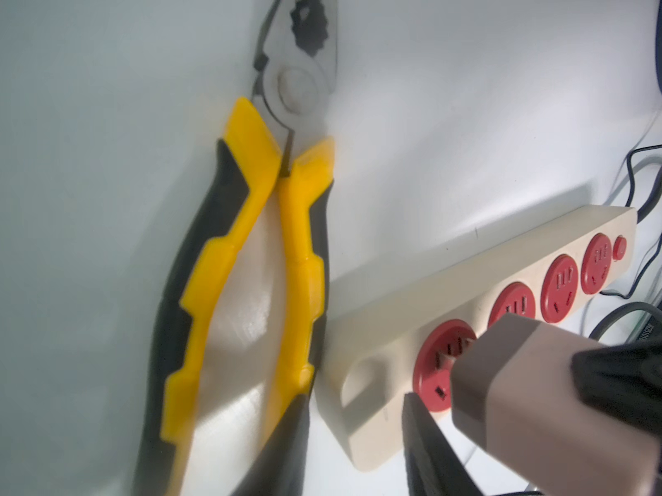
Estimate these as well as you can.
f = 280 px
What's the z-distance of the plug located at (x=538, y=386) from the camera?

around 71 mm

Find the distance between pixel (x=211, y=283) and the plug located at (x=538, y=386).

around 94 mm

Distance of pixel (x=475, y=253) from the lens?

around 152 mm

